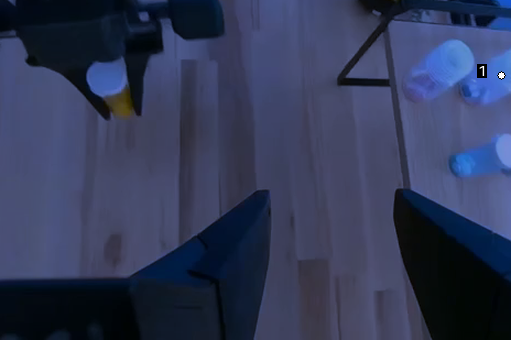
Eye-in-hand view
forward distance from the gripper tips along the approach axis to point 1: 21 centimeters
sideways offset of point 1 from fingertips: 16 centimeters to the right
